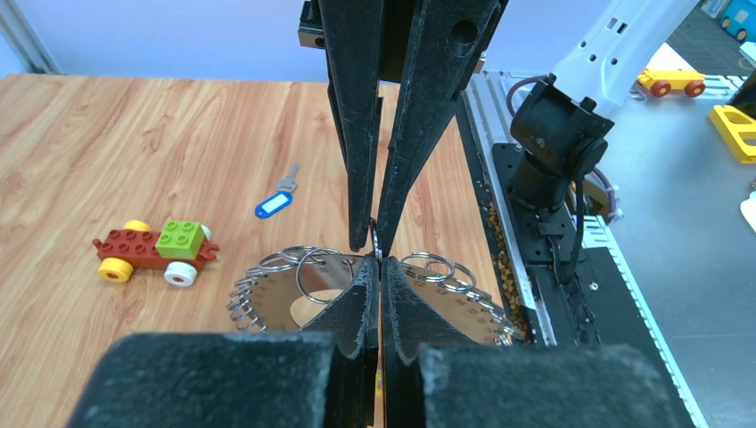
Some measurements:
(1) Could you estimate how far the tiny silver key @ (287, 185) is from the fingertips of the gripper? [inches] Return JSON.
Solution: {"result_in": 14.0}
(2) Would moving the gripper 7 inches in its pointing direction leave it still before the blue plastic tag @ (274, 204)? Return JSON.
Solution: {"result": true}
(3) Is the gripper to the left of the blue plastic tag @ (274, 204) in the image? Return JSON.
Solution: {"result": false}
